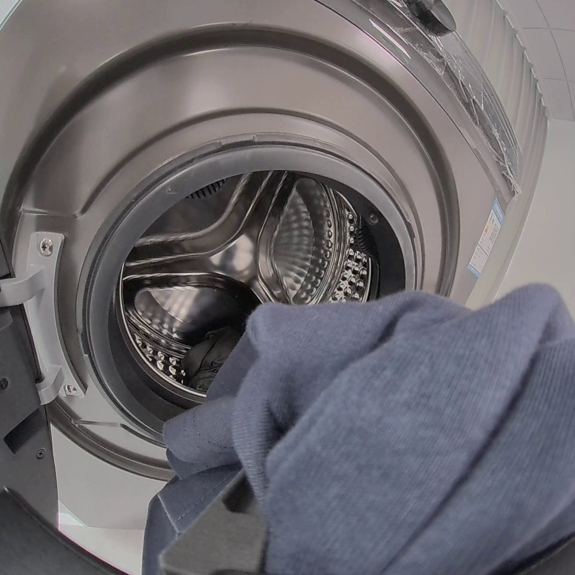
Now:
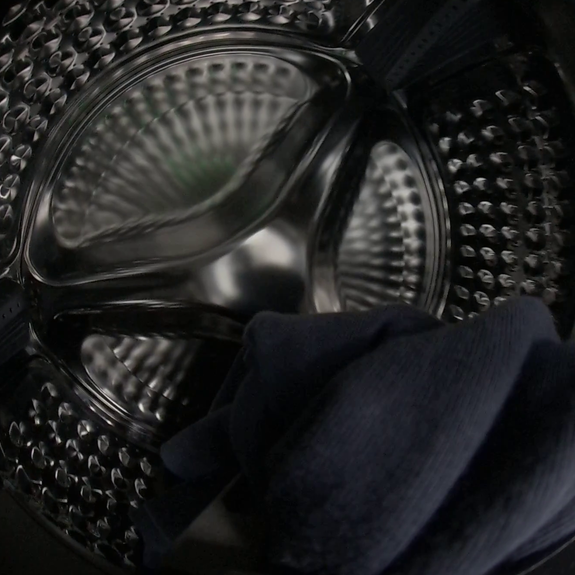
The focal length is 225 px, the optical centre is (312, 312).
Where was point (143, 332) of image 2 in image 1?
[176, 286]
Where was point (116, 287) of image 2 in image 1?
[162, 265]
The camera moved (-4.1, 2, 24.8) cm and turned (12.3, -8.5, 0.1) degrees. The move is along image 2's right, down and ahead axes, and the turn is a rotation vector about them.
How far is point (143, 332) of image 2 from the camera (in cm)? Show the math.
Same point in image 1: (176, 286)
Lens distortion: too large to triangulate
Estimated depth ~ 18.2 cm
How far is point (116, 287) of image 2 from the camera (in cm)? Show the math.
Same point in image 1: (162, 265)
Lens distortion: too large to triangulate
Estimated depth ~ 16.4 cm
